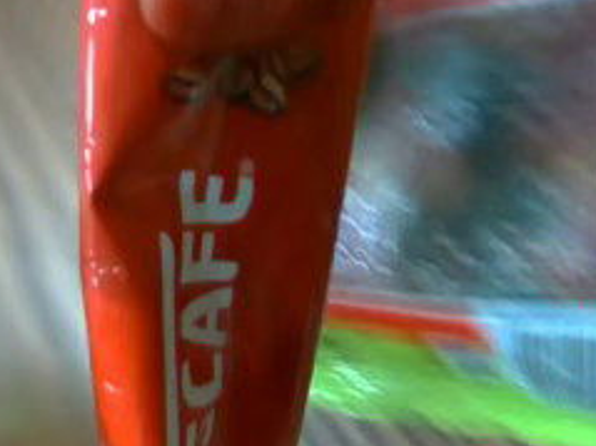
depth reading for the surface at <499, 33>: 17 cm
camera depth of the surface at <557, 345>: 17 cm
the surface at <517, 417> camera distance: 18 cm
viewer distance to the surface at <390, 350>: 19 cm
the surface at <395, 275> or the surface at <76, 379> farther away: the surface at <76, 379>
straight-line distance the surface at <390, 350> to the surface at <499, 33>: 7 cm
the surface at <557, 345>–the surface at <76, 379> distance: 18 cm
